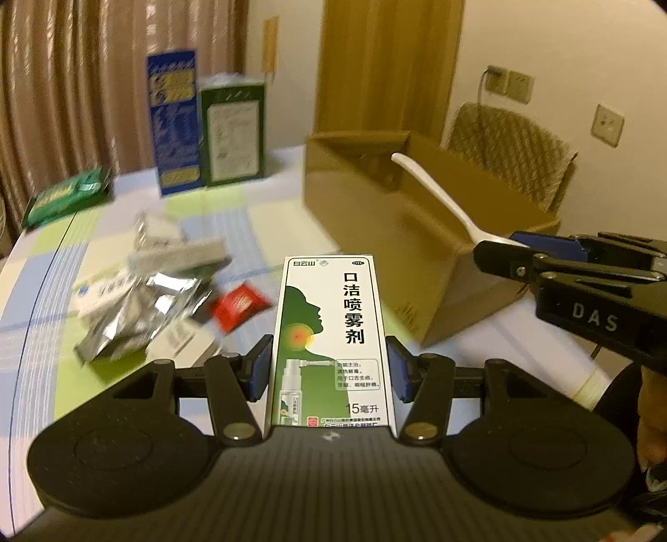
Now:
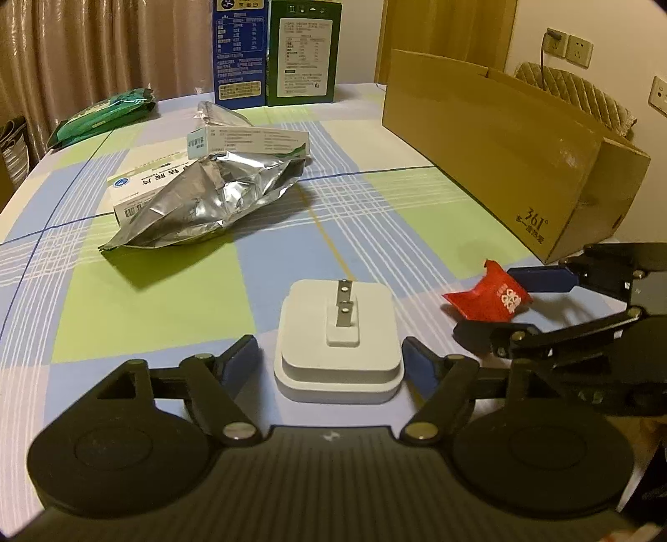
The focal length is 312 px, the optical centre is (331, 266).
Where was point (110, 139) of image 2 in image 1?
[73, 225]
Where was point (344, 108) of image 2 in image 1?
[272, 186]
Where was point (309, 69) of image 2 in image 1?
[239, 152]
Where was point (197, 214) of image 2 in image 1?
[137, 328]
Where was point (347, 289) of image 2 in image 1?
hidden
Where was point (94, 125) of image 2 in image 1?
[59, 209]
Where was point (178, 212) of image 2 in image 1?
[123, 330]
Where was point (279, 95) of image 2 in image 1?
[215, 179]
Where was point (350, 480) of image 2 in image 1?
on the gripper
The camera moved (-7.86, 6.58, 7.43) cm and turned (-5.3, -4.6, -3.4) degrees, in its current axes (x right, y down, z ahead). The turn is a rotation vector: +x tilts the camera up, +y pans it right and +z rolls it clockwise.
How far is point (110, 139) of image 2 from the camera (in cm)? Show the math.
Match in image 1: (73, 225)
Lens distortion: too large to triangulate
Estimated depth ≈ 38.8 cm
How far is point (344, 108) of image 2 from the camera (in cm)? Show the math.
Match in image 1: (272, 186)
Lens distortion: too large to triangulate
Estimated depth ≈ 50.4 cm
